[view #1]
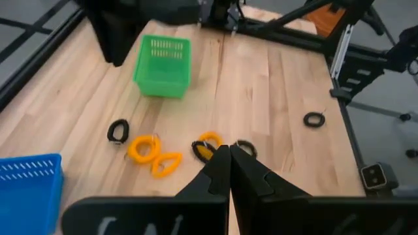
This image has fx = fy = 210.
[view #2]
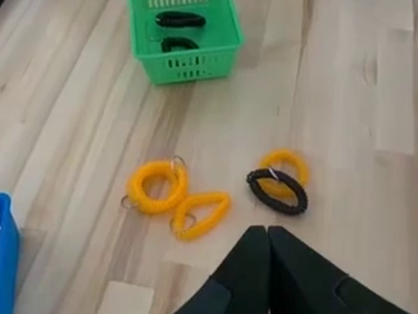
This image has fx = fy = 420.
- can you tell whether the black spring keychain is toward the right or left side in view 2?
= right
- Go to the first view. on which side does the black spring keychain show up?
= left
